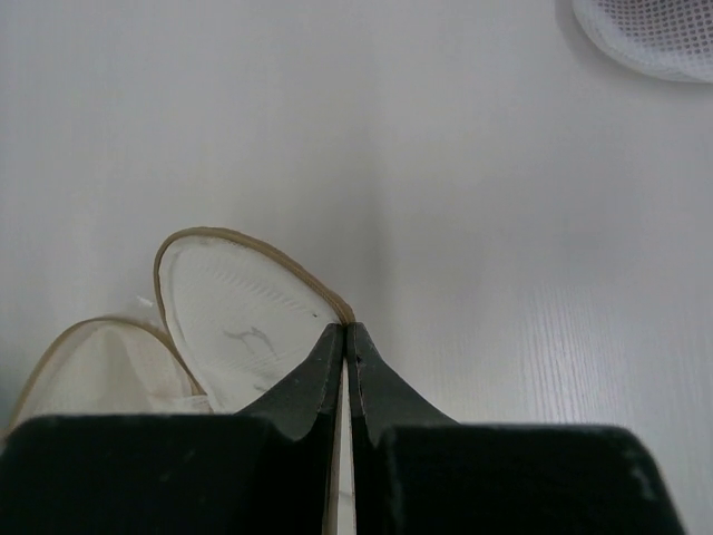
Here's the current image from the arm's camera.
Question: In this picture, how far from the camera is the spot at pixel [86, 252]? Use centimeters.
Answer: About 42.5 cm.

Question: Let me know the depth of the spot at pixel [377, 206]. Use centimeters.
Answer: Looks like 35.9 cm.

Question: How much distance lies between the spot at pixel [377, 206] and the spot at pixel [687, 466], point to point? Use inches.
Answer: Estimated: 11.3 in.

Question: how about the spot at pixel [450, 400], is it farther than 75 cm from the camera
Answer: No.

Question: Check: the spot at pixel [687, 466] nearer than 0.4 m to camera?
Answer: Yes.

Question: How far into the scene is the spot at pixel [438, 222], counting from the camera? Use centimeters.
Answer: Estimated at 34.6 cm.

